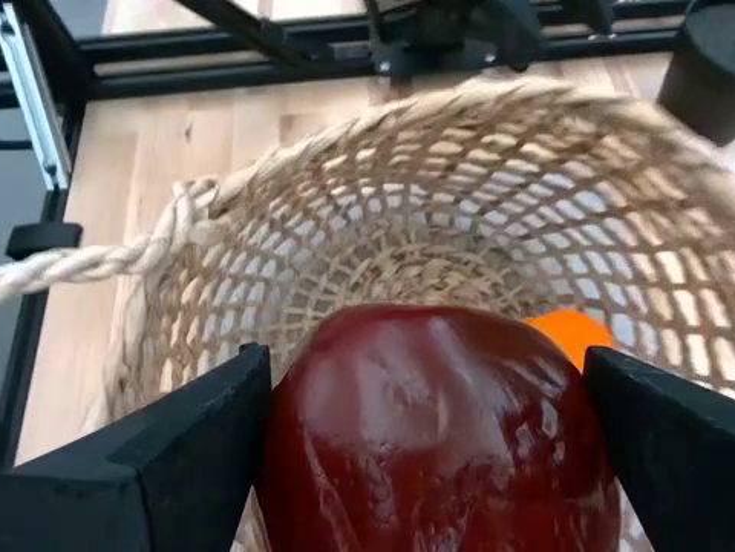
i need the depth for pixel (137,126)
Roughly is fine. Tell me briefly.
499 millimetres or so.
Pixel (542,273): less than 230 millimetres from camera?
No
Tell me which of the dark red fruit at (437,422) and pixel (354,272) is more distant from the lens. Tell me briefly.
Pixel (354,272), by depth.
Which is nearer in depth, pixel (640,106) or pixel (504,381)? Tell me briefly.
Pixel (504,381), I think.
